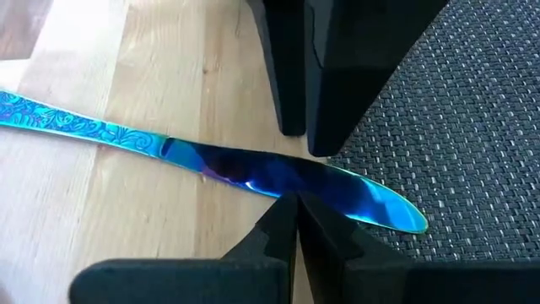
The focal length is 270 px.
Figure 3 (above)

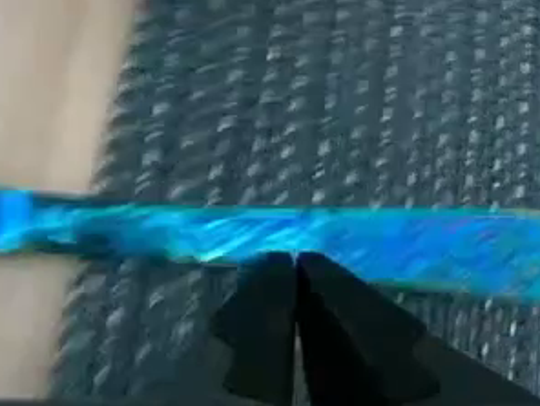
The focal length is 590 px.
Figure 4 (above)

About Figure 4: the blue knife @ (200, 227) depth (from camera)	0.121 m.
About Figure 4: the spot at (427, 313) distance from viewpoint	0.135 m.
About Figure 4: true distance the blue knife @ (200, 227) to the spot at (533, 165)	0.088 m.
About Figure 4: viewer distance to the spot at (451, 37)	0.152 m.
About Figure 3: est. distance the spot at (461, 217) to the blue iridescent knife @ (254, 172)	0.089 m.
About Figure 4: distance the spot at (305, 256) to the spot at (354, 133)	0.046 m.
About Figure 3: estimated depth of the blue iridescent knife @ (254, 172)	0.118 m.
